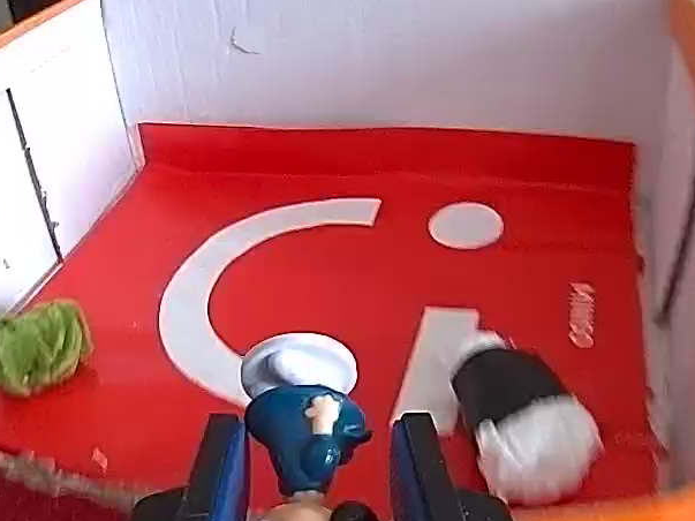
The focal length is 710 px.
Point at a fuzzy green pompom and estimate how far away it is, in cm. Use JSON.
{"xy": [32, 345], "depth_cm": 24.3}
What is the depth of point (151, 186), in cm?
37.2
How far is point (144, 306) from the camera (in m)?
0.292
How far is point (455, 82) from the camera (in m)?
0.315
